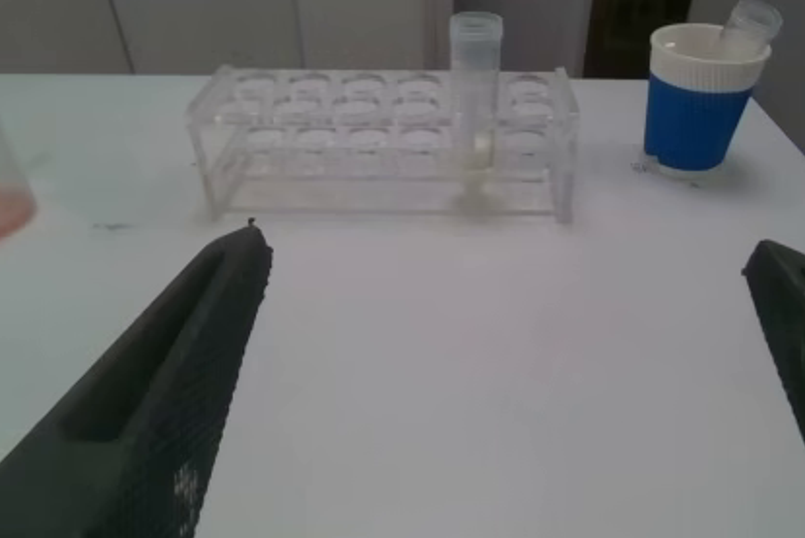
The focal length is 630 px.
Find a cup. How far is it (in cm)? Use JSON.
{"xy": [703, 70], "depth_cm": 40.1}
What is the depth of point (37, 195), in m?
0.441
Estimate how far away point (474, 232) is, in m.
0.403
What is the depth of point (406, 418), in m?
0.293
